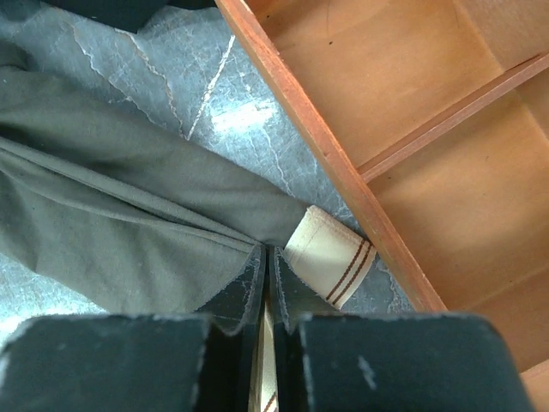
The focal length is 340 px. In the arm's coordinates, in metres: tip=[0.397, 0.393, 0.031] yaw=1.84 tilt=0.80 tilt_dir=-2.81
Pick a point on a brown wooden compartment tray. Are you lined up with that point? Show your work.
Brown wooden compartment tray: pixel (416, 99)
Going straight down, the gripper lands at: (269, 250)
Gap right in the picture ≈ 0.065 m
Gap up in the picture ≈ 0.068 m
Picture right, in the arm's axes = (cos(yaw), sin(yaw)) = (cos(1.84), sin(1.84)) = (-0.266, 0.964)
Picture up, in the arm's axes = (-sin(yaw), cos(yaw)) = (-0.964, -0.266)
Move = gap right · picture right + gap up · picture up = 0.065 · (-0.266, 0.964) + 0.068 · (-0.964, -0.266) = (-0.083, 0.045) m
Target = tip + move = (0.397, 0.393) + (-0.083, 0.045) = (0.314, 0.438) m
Length of the move = √((-0.083)² + 0.045²) = 0.094 m
Lined up (within 0.02 m)? 0.094 ≥ 0.02, so no
